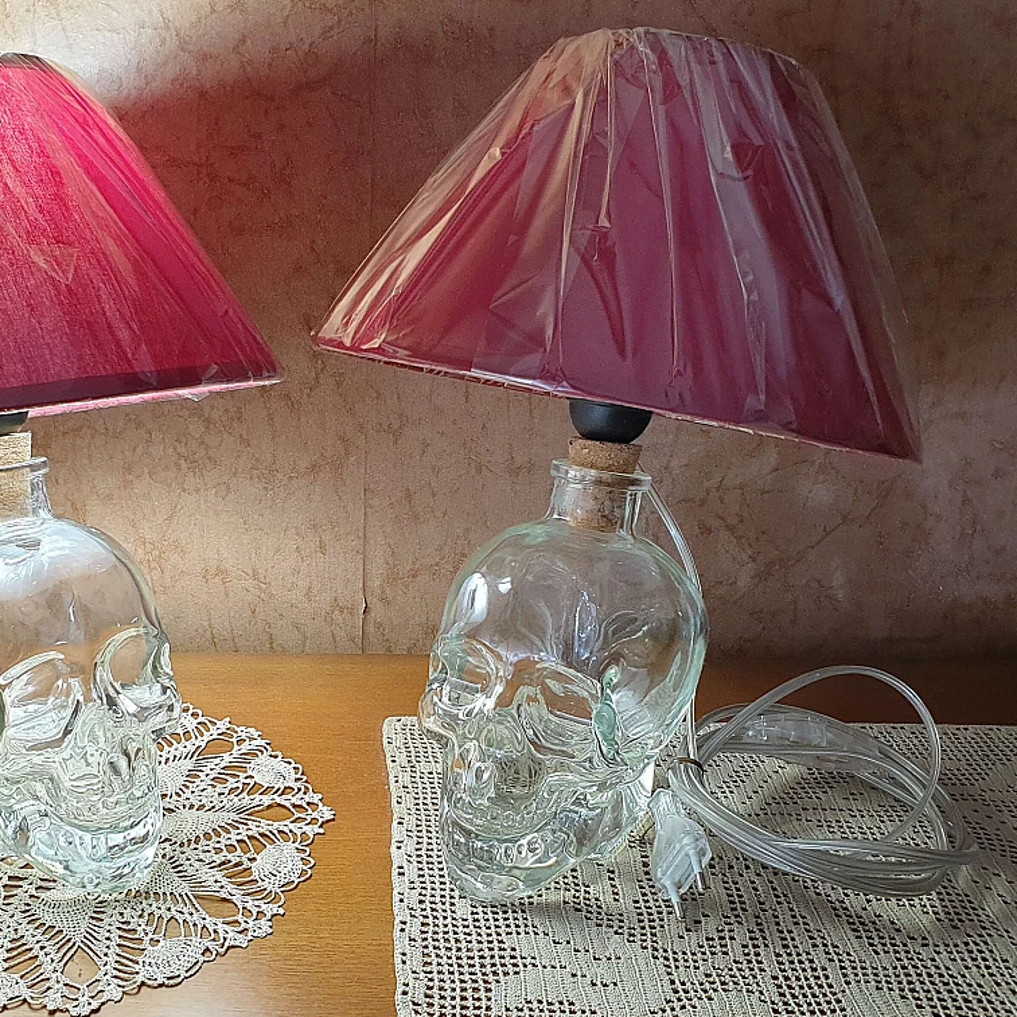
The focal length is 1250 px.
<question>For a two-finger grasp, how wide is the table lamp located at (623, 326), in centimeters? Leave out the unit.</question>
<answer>23.9</answer>
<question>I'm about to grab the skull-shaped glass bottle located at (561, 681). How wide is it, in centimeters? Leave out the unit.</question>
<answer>11.6</answer>
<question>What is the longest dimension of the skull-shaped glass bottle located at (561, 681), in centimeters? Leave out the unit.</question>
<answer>21.3</answer>
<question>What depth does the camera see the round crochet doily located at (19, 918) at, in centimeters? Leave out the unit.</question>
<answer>55.2</answer>
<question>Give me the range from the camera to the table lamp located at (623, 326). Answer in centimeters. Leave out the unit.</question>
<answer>46.3</answer>
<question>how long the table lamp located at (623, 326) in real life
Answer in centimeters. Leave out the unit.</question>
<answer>34.9</answer>
